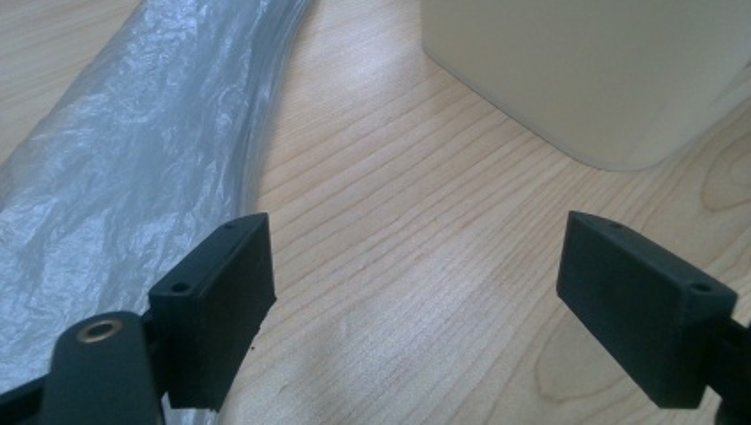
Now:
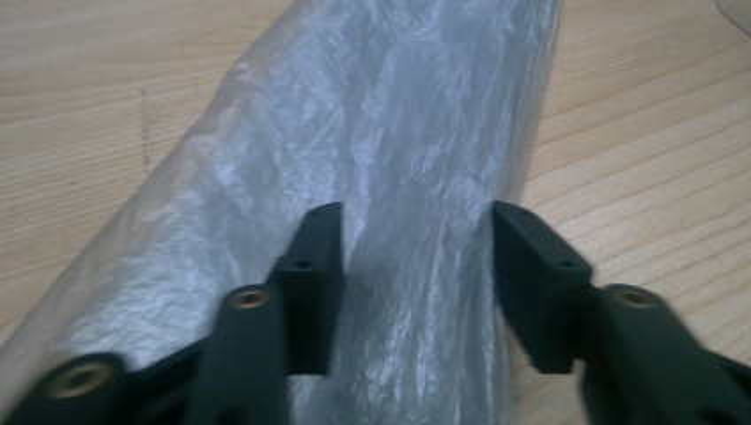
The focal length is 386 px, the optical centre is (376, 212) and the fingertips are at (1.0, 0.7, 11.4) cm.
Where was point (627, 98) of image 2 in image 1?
[338, 139]
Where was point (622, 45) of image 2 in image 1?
[343, 93]
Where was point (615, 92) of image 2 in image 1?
[329, 137]
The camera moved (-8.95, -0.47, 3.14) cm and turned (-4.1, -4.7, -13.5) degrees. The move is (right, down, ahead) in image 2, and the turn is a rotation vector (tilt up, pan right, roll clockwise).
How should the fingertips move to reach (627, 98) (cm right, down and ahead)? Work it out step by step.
In image 1: (338, 139)
Lens distortion: small
Corrected for the turn = (338, 139) rotated by (4.1, 4.7, 13.5) degrees = (391, 107)
Disparity in x = 391 - 627 = -236 px
Pixels from centre = 391 - 376 = 15 px
Depth = (focal length * move right - pixels from centre * move ahead) / disparity = (386 * (-8.95) - 15 * 3.14) / (-236) = (-3454.7 - 47.1) / (-236) = -3501.8 / (-236) = 14.8 cm
Right of the camera ≈ 9.8 cm
Down from the camera ≈ -4.4 cm
Offset = (right, down, depth) - fingertips = (9.8, -4.4, 14.8) - (1.0, 0.7, 11.4) = (8.8, -5.1, 3.4) cm
Would the fingertips close on that exact spot? no
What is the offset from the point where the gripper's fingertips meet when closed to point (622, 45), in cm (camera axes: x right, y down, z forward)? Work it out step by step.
In image 1: (343, 93)
Lens distortion: small
Corrected for the turn = (343, 93) rotated by (4.1, 4.7, 13.5) degrees = (407, 62)
Disparity in x = 407 - 622 = -215 px
Pixels from centre = 407 - 376 = 31 px
Depth = (focal length * move right - pixels from centre * move ahead) / disparity = (386 * (-8.95) - 31 * 3.14) / (-215) = (-3454.7 - 97.34) / (-215) = -3552.04 / (-215) = 16.5 cm
Right of the camera ≈ 10.7 cm
Down from the camera ≈ -7.2 cm
Offset = (right, down, depth) - fingertips = (10.7, -7.2, 16.5) - (1.0, 0.7, 11.4) = (9.7, -7.9, 5.1) cm
Would the fingertips close on that exact spot? no
